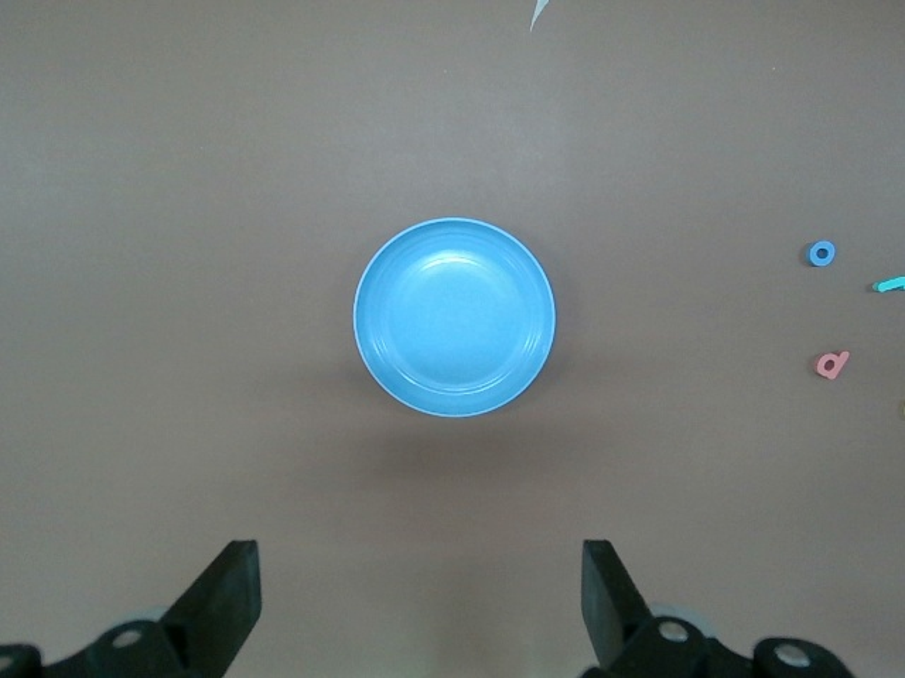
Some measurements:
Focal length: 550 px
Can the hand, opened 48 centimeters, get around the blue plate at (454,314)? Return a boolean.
true

